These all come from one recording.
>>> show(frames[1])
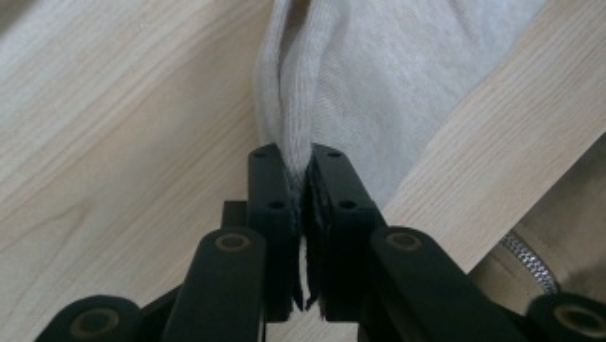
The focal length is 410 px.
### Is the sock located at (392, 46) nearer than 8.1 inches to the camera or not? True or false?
true

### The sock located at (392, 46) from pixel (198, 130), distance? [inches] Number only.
2.7

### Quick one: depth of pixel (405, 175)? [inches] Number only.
6.1

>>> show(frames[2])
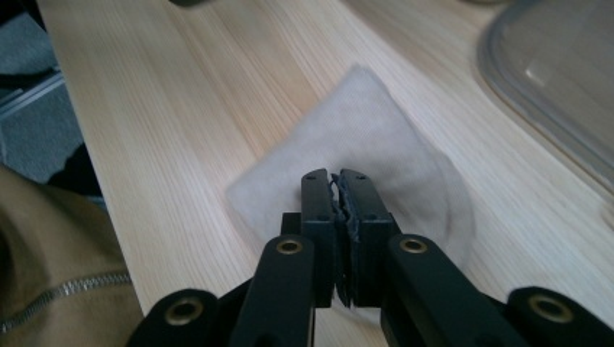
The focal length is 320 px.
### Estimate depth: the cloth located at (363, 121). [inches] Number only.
6.2

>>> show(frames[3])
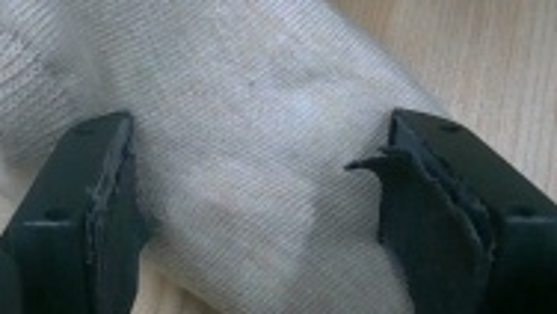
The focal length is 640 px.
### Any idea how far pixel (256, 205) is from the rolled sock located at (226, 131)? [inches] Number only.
0.5

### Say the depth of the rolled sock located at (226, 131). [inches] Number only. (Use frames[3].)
3.9

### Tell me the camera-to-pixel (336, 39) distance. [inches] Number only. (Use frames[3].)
4.0

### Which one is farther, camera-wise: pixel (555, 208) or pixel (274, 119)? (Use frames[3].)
pixel (274, 119)

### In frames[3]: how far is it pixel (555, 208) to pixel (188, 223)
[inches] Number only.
2.0

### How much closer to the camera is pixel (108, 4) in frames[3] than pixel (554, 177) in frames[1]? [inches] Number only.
3.5

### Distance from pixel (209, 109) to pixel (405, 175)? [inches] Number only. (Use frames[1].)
3.0

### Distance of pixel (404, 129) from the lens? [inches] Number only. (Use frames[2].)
6.0

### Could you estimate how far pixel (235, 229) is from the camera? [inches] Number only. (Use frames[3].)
4.1

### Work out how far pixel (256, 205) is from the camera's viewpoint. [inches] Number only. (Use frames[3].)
4.1

